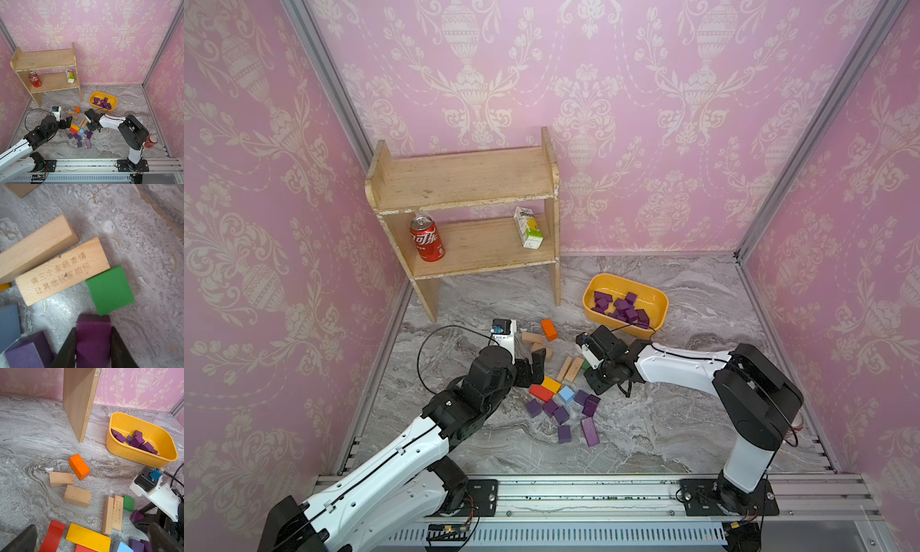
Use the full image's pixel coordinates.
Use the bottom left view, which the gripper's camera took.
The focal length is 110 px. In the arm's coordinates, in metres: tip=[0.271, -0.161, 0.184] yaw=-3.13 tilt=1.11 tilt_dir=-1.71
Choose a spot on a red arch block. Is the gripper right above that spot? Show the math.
Red arch block: pixel (51, 542)
Spot straight below the gripper: (69, 541)
Gap right in the picture ≈ -0.033 m
Gap up in the picture ≈ -0.001 m
Picture right, in the arm's axes = (cos(yaw), sin(yaw)) = (cos(-3.13), sin(-3.13)) = (-1.000, -0.012)
Picture up, in the arm's axes = (-sin(yaw), cos(yaw)) = (0.012, -1.000)
Move = gap right * picture right + gap up * picture up = -0.033 * (-1.000, -0.012) + (-0.001) * (0.012, -1.000) = (0.033, 0.001) m
New position = tip + move = (0.271, -0.161) + (0.033, 0.001) = (0.304, -0.160) m
Length of the move = sqrt(0.033^2 + 0.001^2) = 0.033 m
Lined up (within 0.02 m)? 0.033 >= 0.02, so no
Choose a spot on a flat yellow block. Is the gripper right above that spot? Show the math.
Flat yellow block: pixel (88, 535)
Spot straight below the gripper: (69, 541)
Gap right in the picture ≈ 0.036 m
Gap up in the picture ≈ 0.011 m
Picture right, in the arm's axes = (cos(yaw), sin(yaw)) = (cos(-3.13), sin(-3.13)) = (-1.000, -0.012)
Picture up, in the arm's axes = (-sin(yaw), cos(yaw)) = (0.012, -1.000)
Move = gap right * picture right + gap up * picture up = 0.036 * (-1.000, -0.012) + 0.011 * (0.012, -1.000) = (-0.036, -0.011) m
New position = tip + move = (0.271, -0.161) + (-0.036, -0.011) = (0.235, -0.172) m
Length of the move = sqrt((-0.036)^2 + (-0.011)^2) = 0.038 m
Lined up (within 0.02 m)? 0.038 >= 0.02, so no
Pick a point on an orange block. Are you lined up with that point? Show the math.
Orange block: pixel (79, 467)
Spot straight below the gripper: (69, 541)
Gap right in the picture ≈ 0.005 m
Gap up in the picture ≈ 0.154 m
Picture right, in the arm's axes = (cos(yaw), sin(yaw)) = (cos(-3.13), sin(-3.13)) = (-1.000, -0.012)
Picture up, in the arm's axes = (-sin(yaw), cos(yaw)) = (0.012, -1.000)
Move = gap right * picture right + gap up * picture up = 0.005 * (-1.000, -0.012) + 0.154 * (0.012, -1.000) = (-0.003, -0.154) m
New position = tip + move = (0.271, -0.161) + (-0.003, -0.154) = (0.268, -0.315) m
Length of the move = sqrt((-0.003)^2 + (-0.154)^2) = 0.154 m
Lined up (within 0.02 m)? 0.154 >= 0.02, so no
